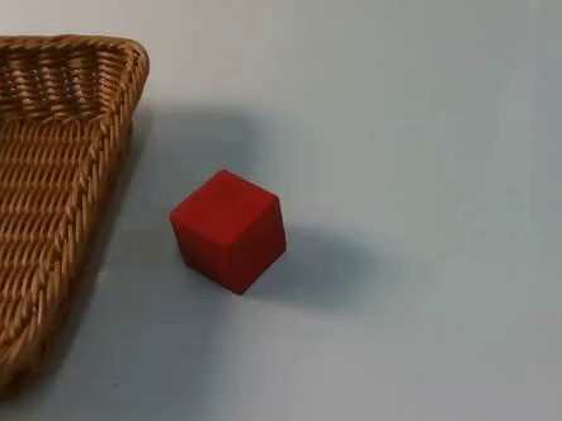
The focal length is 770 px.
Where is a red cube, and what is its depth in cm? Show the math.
Location: (227, 225)
Endpoints: (194, 193), (268, 266)
Size in the image = √((268 − 194)² + (266 − 193)²) = 104 px
Actual size ≈ 6.6 cm
Depth = focal length × actual size / size in the image = 770 × 6.6 / 104 = 48.9 cm
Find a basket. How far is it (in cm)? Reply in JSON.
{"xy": [47, 104], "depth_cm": 60.7}
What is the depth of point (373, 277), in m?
0.502
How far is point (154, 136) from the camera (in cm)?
60.1
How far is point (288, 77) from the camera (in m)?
0.646
